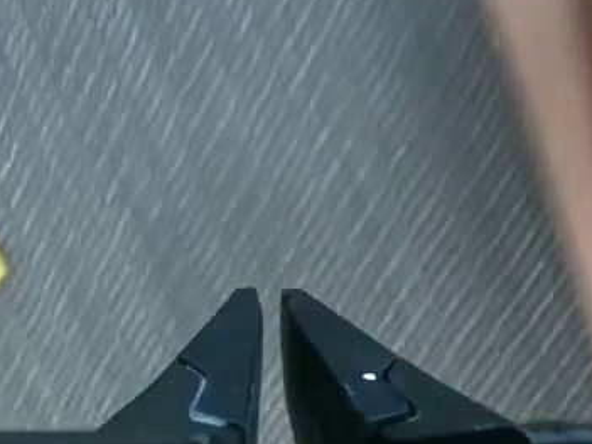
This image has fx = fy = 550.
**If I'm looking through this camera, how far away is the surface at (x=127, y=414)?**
Approximately 5.9 cm.

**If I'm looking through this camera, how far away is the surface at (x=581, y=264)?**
Approximately 18.5 cm.

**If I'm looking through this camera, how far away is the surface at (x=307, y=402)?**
Approximately 8.7 cm.

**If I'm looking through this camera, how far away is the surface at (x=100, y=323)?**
Approximately 19.5 cm.

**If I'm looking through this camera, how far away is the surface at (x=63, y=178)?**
Approximately 18.8 cm.

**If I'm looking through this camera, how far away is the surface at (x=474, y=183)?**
Approximately 18.3 cm.

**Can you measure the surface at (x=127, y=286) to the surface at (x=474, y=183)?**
Approximately 12.3 cm.

